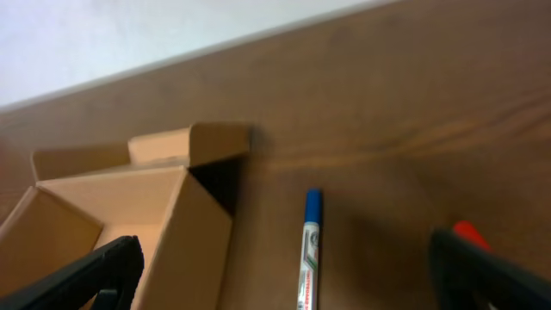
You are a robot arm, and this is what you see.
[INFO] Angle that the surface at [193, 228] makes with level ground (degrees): 89°
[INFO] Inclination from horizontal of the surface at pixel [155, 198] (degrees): 90°
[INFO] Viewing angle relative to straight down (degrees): 42°
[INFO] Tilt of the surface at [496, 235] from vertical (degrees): 90°
